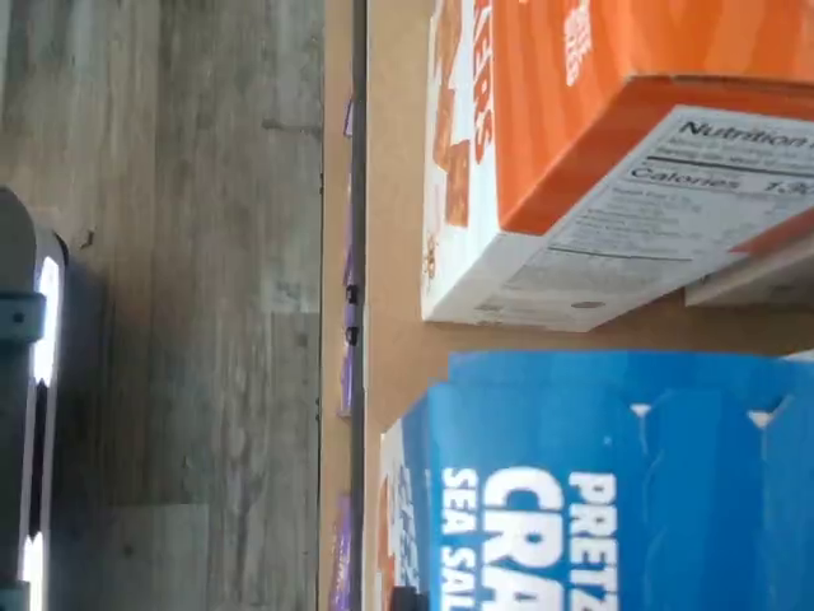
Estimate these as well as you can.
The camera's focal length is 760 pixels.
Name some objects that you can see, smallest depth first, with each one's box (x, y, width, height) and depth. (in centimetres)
orange cracker box: [422, 0, 392, 331]; 15.1 cm
purple wrapper: [329, 495, 23, 116]; 77.2 cm
purple wrapper: [338, 344, 17, 74]; 79.4 cm

